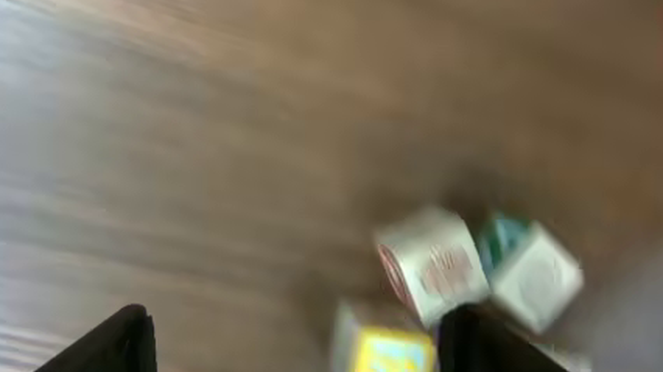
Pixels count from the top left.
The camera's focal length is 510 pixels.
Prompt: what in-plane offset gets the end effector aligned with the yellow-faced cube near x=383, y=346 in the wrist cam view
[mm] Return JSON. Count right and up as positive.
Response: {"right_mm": 29, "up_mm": -73}

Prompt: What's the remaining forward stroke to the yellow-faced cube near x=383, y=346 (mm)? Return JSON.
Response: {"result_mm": 64}

